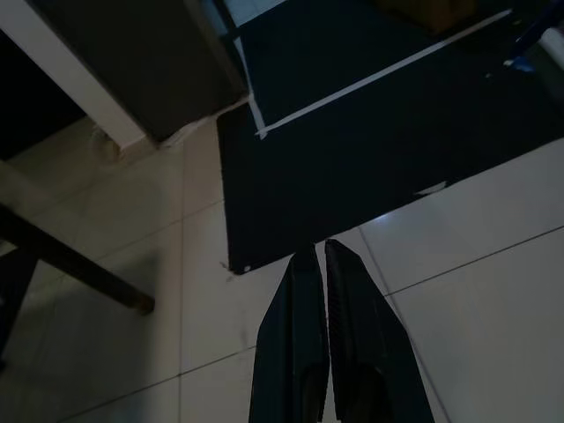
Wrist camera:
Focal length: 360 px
The surface at (542, 154) and the surface at (340, 190): distance?
A: 24.7 cm
B: 49.0 cm
C: 34.8 cm
B
The surface at (220, 297) and the surface at (163, 298): distance?
A: 10.2 cm
B: 20.6 cm
B
The surface at (489, 95) and the surface at (533, 91): distance?
A: 14.5 cm
B: 10.2 cm
C: 20.5 cm
D: 7.2 cm
B
Say the depth of the surface at (163, 298).
A: 315.2 cm
B: 182.9 cm
C: 543.1 cm
D: 106.1 cm
D
How far is the surface at (542, 154) from me, looking through this camera?
A: 85.0 cm
B: 162.1 cm
A
